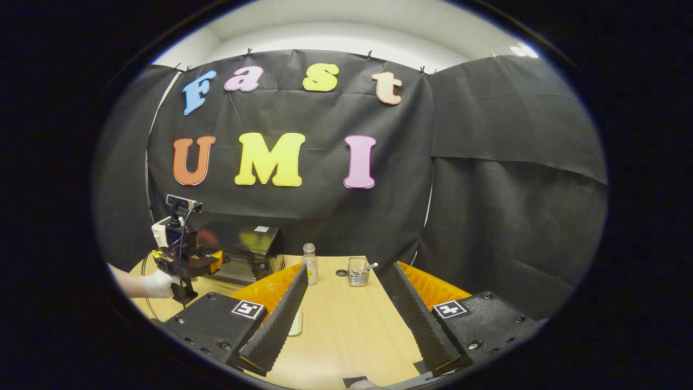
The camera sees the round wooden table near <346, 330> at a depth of 360 mm.
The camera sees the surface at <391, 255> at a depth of 1023 mm.
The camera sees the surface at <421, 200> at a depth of 1005 mm.
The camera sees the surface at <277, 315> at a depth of 68 mm.
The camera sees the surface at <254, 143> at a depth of 762 mm.
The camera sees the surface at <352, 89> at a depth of 851 mm.
